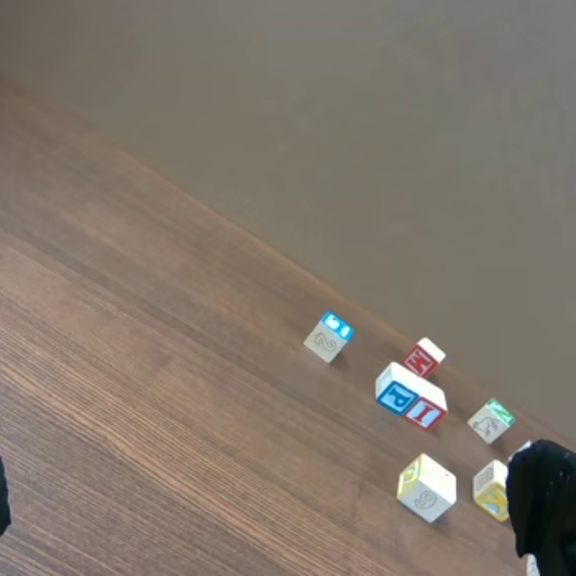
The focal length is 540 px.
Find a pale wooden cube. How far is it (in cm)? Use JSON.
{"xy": [489, 480], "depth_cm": 43.5}
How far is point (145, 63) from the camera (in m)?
0.580
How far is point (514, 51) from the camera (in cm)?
50.0
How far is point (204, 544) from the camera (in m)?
0.279
